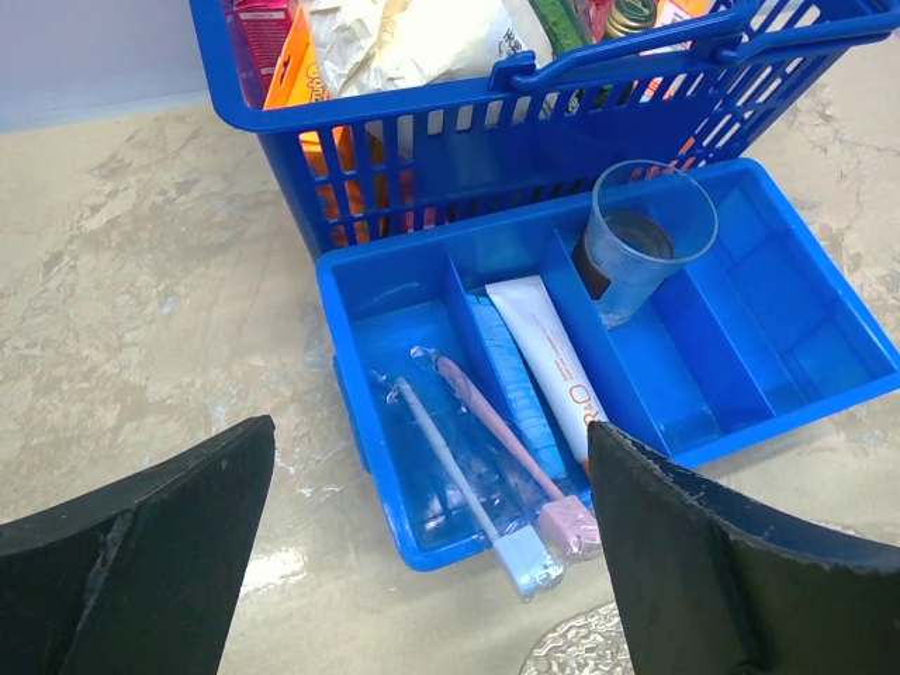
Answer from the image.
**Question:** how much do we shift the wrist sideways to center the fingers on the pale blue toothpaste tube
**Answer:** 2.2 in right.

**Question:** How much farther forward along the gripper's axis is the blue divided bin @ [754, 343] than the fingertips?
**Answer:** 8.4 in.

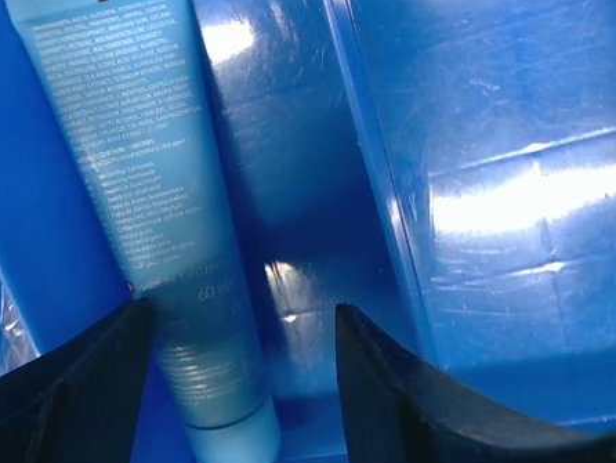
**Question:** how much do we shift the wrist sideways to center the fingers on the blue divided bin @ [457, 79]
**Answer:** 2.2 in right.

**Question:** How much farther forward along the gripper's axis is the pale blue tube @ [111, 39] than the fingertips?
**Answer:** 1.8 in.

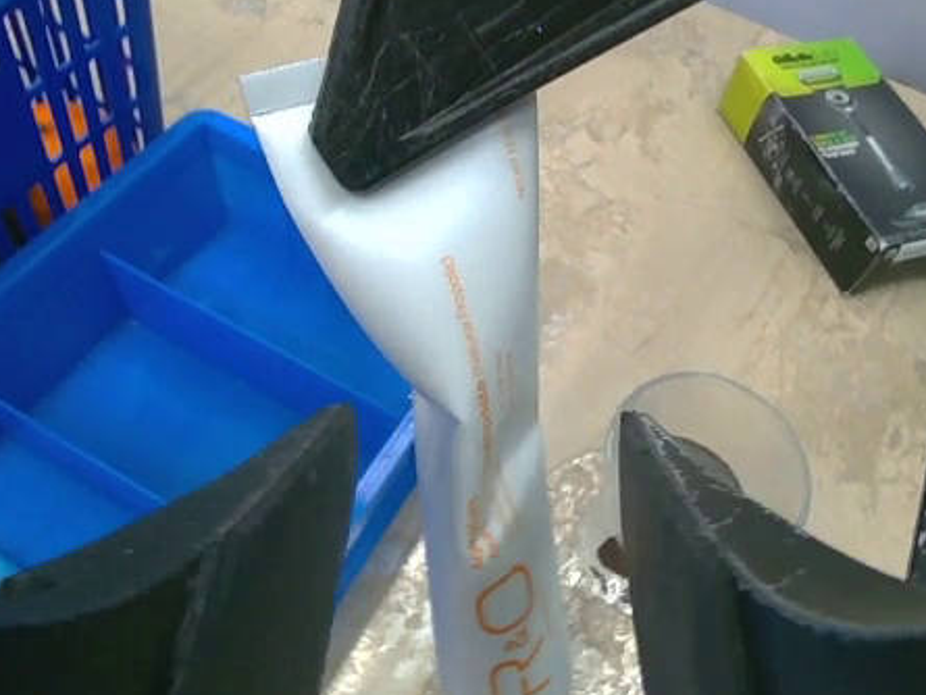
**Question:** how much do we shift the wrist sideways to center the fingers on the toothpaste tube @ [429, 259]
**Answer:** 0.3 in left.

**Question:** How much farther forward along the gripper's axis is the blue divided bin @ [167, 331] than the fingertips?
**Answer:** 7.4 in.

